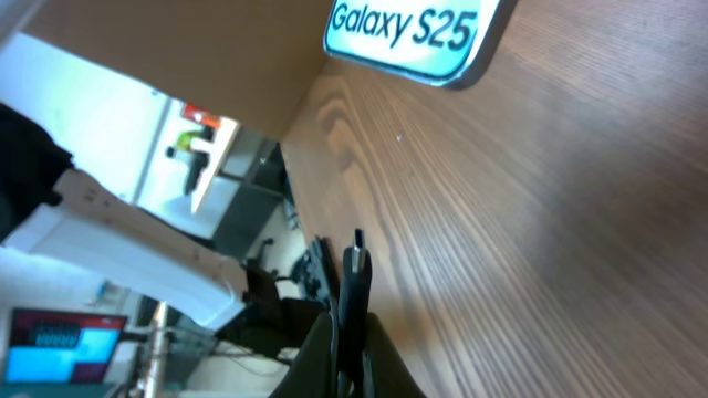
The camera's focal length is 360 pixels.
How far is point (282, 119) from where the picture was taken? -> 34.2 inches
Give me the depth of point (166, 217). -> 116.0 inches
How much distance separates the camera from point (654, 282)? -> 8.8 inches
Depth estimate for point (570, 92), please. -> 11.9 inches
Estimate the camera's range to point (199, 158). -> 91.5 inches
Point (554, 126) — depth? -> 12.0 inches
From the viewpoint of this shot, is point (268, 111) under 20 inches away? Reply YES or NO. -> NO
